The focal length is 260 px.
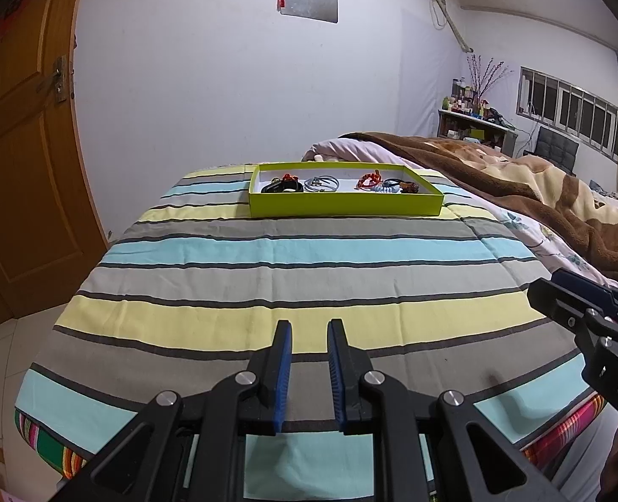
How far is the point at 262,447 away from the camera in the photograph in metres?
0.110

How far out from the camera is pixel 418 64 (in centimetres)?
162.2

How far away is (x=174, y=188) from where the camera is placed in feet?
1.453

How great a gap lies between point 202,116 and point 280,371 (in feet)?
4.397

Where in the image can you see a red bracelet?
(369,178)

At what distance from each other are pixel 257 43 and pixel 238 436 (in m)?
1.504

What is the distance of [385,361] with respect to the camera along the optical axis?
16.2 cm

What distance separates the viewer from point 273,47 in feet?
3.512

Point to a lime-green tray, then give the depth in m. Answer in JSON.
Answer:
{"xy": [346, 208], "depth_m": 0.338}

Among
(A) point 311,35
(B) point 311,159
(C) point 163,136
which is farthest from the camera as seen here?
(A) point 311,35

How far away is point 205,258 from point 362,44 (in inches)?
70.65

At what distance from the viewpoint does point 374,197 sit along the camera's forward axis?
0.331 metres

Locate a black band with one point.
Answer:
(282,186)

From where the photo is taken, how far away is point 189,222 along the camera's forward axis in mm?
321

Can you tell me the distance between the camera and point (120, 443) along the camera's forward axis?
0.131 feet

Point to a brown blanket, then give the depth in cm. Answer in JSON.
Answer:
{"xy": [524, 184], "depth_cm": 59.9}

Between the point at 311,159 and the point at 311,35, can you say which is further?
the point at 311,35

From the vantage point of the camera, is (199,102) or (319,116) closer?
(199,102)

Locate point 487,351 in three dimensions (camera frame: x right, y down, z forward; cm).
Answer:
(14.2, 7.9, 16.1)

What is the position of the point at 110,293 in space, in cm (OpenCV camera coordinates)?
(-19.8, 4.0, 20.4)

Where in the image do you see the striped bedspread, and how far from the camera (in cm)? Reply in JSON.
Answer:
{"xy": [304, 282], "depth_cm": 23.2}

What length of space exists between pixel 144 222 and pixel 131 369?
24.7cm
